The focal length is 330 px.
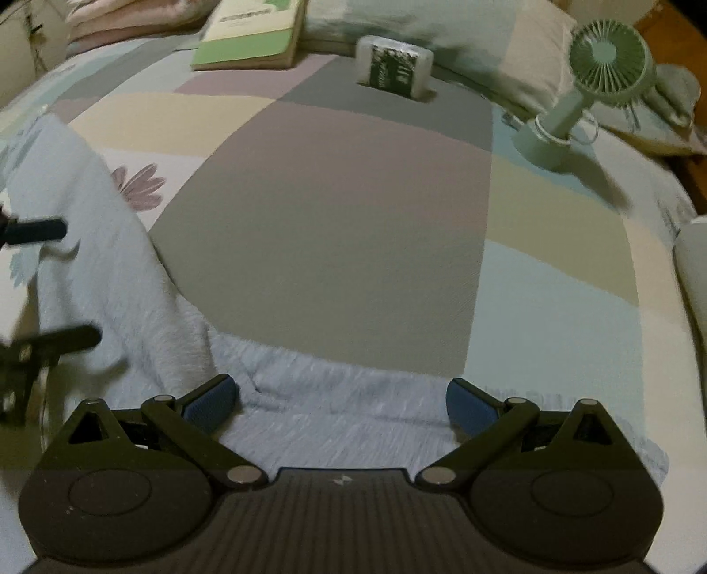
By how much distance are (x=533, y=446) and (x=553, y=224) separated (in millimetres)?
239

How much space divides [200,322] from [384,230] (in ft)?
0.443

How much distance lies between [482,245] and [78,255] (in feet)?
1.008

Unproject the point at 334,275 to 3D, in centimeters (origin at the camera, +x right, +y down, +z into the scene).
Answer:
(-0.6, -1.7, 20.2)

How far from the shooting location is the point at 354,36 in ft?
1.205

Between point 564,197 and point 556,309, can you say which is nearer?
point 556,309

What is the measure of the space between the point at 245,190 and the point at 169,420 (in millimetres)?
202

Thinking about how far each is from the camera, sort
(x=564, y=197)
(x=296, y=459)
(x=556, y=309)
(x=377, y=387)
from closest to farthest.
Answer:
(x=296, y=459)
(x=377, y=387)
(x=556, y=309)
(x=564, y=197)

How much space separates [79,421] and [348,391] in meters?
0.115

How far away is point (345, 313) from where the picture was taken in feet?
0.622

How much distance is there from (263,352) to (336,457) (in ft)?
0.215

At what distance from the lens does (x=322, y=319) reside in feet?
0.612

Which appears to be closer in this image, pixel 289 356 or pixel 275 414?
pixel 275 414

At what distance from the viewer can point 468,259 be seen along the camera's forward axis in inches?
8.51

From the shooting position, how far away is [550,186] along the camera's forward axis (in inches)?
10.71

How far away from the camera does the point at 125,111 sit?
0.318m

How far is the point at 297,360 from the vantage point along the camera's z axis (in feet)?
0.530

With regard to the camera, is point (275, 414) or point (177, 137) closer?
point (275, 414)

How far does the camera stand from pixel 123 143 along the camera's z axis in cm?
27.7

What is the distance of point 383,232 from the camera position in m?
0.222

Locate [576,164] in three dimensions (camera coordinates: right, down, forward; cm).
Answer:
(28.8, -17.2, 30.4)

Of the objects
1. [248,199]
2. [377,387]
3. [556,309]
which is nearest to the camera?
[377,387]

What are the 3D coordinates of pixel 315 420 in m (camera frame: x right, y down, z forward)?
(-0.013, 0.053, 0.142)
